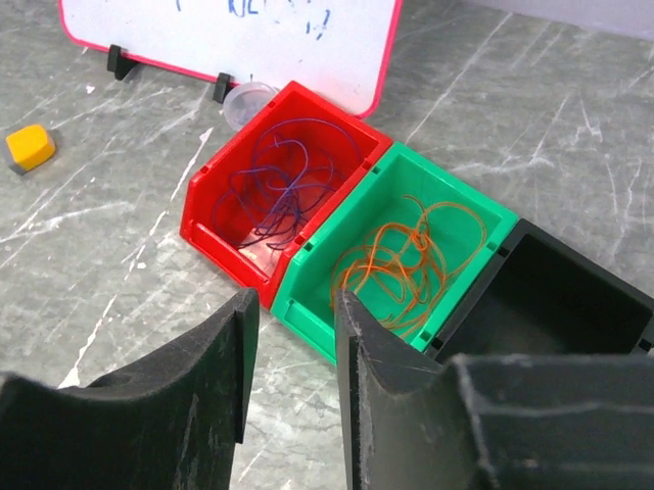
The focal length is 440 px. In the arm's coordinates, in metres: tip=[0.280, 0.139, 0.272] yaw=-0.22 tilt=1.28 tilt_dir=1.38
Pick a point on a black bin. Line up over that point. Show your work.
Black bin: at (545, 305)
Going straight down, the gripper lands at: (335, 383)
Gap right in the picture ≈ 0.188 m
Gap up in the picture ≈ 0.065 m
Picture right, in the arm's axes = (cos(yaw), sin(yaw)) = (cos(-0.22), sin(-0.22)) = (0.976, -0.218)
Picture up, in the arm's axes = (-sin(yaw), cos(yaw)) = (0.218, 0.976)
Move = gap right × picture right + gap up × picture up = 0.188 × (0.976, -0.218) + 0.065 × (0.218, 0.976) = (0.198, 0.022) m
Goal = tip + move = (0.280, 0.139) + (0.198, 0.022) = (0.478, 0.161) m
Length of the move = √(0.198² + 0.022²) = 0.199 m
Lined up already (within 0.02 m)? 0.199 ≥ 0.02, so no
